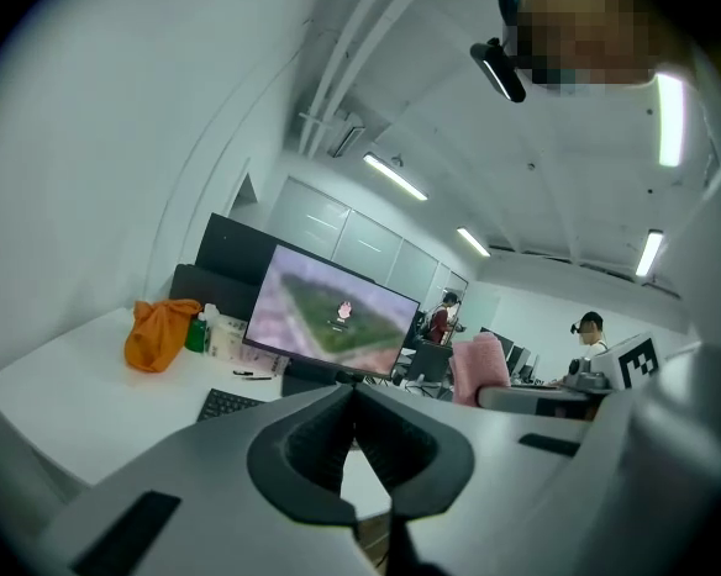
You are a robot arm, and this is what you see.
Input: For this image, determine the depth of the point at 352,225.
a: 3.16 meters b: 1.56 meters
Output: a
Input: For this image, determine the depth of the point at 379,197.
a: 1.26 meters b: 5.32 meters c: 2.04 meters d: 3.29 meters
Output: d
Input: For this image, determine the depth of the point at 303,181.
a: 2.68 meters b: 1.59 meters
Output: a
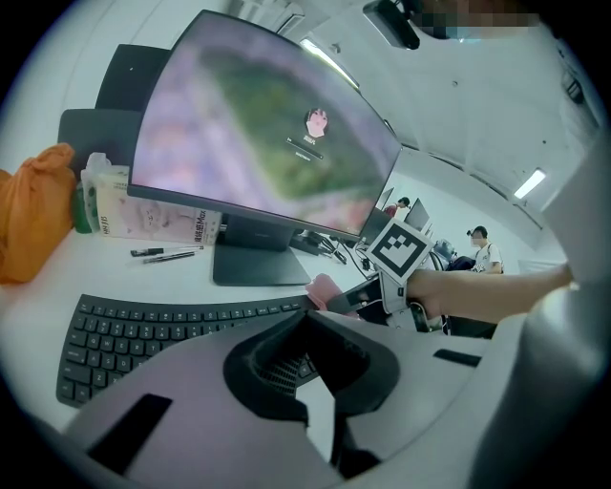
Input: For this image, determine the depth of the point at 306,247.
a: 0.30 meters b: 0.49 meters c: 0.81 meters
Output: b
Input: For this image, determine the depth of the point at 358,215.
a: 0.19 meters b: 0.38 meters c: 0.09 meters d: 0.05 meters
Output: b
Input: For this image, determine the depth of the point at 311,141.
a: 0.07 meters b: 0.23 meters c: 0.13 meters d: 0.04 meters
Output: b
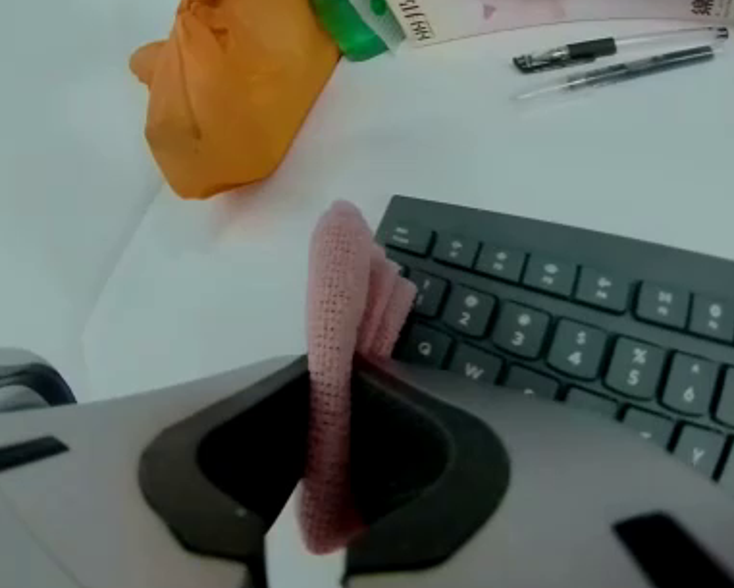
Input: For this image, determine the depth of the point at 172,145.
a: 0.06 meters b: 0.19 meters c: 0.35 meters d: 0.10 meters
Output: b
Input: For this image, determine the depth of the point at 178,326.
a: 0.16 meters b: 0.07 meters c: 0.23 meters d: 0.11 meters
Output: c
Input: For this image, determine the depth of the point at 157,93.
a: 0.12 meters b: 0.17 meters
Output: b
